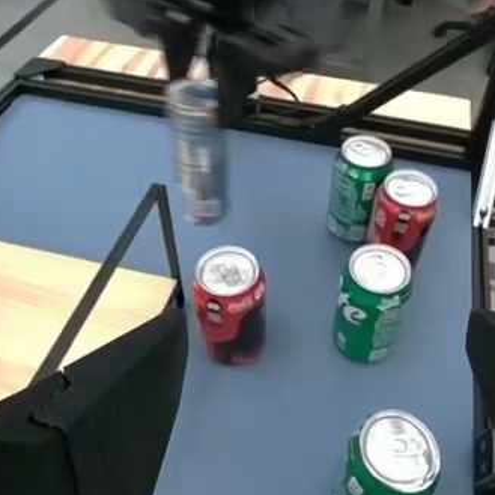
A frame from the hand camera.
If a strip of tape covers one side edge of the picture far enough to hide the red can at column 229, row 277 but not the green can at column 393, row 462, which edge is it on: left or right? Format: JSON Answer: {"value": "left"}
In a horizontally flipped copy of this image, which side of the green can at column 393, row 462 would the red can at column 229, row 277 be on, right or left? Format: JSON Answer: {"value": "right"}
